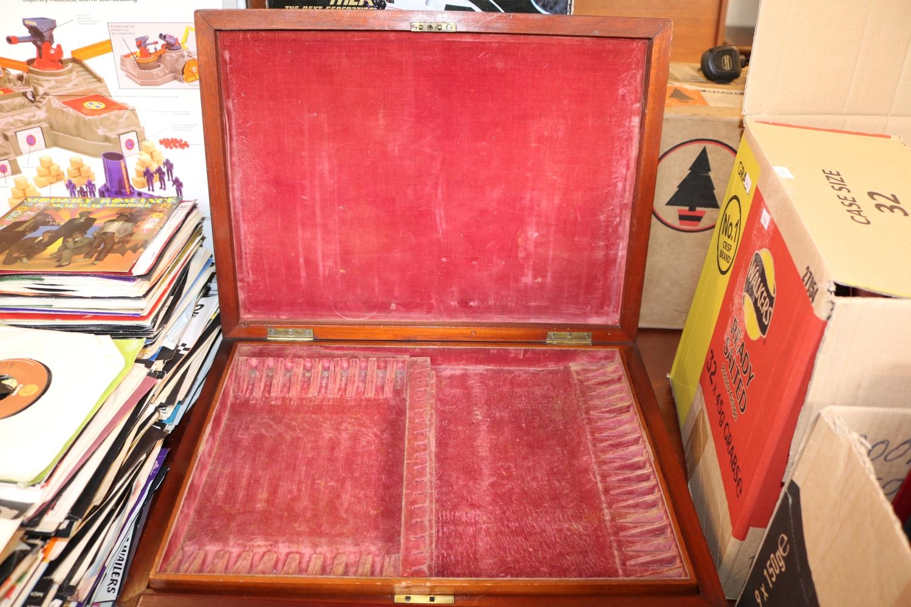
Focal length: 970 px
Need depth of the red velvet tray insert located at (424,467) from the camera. 88 centimeters
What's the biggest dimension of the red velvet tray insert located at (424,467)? 43 centimeters
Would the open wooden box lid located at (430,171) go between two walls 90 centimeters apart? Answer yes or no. yes
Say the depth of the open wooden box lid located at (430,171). 92 centimeters
